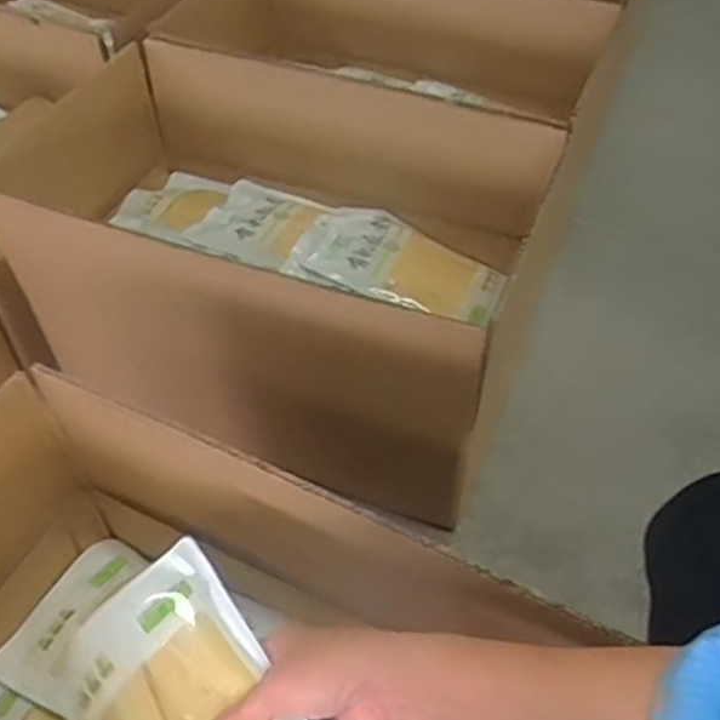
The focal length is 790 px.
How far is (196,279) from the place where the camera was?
764mm

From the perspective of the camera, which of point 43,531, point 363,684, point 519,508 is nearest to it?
point 363,684

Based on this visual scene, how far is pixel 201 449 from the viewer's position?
570 mm

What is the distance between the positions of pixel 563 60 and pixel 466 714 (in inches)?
36.44

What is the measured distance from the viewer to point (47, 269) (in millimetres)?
843

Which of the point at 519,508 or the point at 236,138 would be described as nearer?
the point at 519,508

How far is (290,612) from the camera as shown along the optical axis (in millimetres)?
706

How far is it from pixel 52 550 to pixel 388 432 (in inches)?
13.46

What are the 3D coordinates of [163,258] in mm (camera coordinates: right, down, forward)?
(-189, -97, 766)

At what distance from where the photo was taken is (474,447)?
956 mm

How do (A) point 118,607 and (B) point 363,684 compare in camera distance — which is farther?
(A) point 118,607

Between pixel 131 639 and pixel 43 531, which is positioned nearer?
pixel 131 639

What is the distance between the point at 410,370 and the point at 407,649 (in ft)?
1.105

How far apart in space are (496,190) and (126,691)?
0.669 m

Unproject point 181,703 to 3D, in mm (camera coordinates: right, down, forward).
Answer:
(-112, 215, 490)

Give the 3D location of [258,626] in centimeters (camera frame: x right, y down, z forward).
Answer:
(-9.1, 24.0, 70.9)

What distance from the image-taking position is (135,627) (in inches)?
20.71

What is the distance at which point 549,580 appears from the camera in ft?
2.800

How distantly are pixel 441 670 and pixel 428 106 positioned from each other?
2.173 ft

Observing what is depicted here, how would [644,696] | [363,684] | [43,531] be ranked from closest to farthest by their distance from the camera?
[644,696] < [363,684] < [43,531]

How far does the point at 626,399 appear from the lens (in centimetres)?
103.1

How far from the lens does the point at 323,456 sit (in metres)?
0.897

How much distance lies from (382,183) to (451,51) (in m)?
0.364
